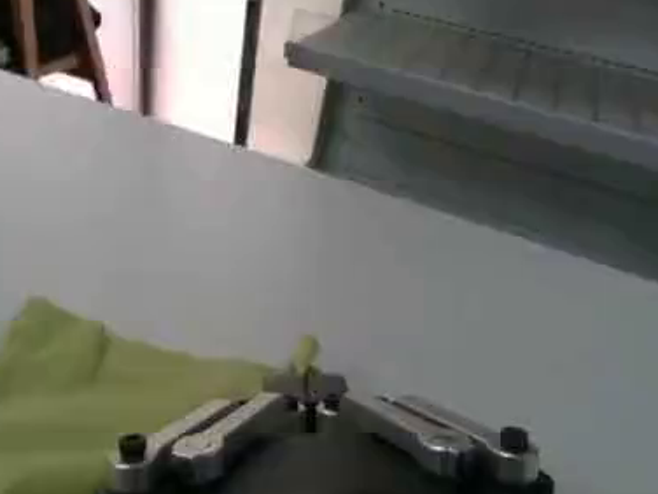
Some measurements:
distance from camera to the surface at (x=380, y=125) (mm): 1294
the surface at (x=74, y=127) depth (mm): 408
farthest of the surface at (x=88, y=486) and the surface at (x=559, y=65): surface at (x=559, y=65)
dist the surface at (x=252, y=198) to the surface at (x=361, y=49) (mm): 654
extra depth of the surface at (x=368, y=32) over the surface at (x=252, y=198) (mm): 683
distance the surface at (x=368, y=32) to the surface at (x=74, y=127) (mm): 746
